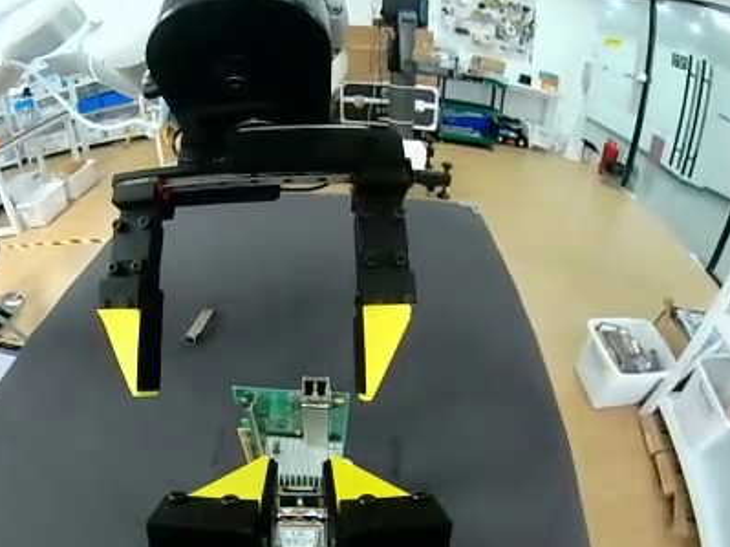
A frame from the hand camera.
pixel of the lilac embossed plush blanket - not in this picture
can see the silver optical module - true
